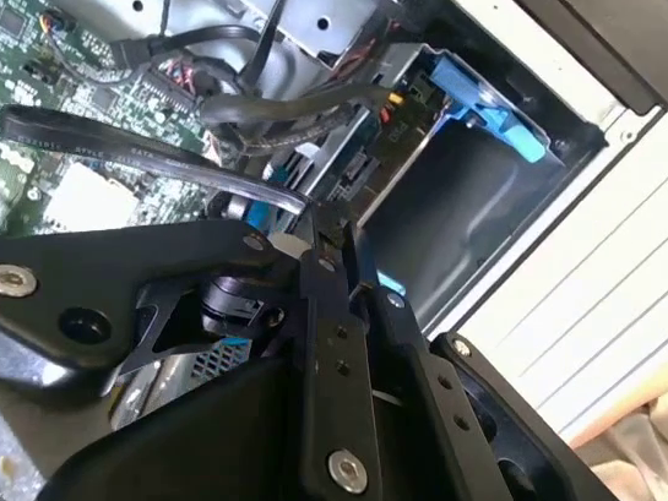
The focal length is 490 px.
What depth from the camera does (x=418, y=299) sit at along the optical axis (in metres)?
0.212

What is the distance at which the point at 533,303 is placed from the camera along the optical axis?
1.260 ft

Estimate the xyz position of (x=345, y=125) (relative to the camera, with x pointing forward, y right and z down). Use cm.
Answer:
(19.0, 0.4, -4.9)

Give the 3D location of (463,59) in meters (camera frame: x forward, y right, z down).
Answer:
(0.164, 0.043, -0.064)

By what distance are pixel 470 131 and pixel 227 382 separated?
0.226 meters

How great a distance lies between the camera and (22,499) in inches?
2.33

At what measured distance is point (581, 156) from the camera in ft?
0.557

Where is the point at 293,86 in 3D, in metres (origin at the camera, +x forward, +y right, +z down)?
(0.298, -0.025, -0.101)

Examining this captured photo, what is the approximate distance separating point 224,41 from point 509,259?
0.204m

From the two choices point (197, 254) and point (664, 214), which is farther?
point (664, 214)

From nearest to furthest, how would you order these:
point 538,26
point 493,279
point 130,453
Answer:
point 130,453 → point 538,26 → point 493,279

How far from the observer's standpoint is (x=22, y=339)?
0.198 feet

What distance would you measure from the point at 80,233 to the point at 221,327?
0.034m

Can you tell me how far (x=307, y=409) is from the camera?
7.0cm

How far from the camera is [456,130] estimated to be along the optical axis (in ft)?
0.921

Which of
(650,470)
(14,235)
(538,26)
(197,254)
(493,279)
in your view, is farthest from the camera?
(650,470)

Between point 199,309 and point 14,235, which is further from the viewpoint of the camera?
point 14,235

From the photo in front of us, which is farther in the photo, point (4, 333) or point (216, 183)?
point (216, 183)

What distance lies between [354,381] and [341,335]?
0.014 metres

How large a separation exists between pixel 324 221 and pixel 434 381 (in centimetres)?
6.3

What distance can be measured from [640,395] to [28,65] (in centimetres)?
63.0

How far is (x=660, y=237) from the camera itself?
14.47 inches

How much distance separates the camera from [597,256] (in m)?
0.371
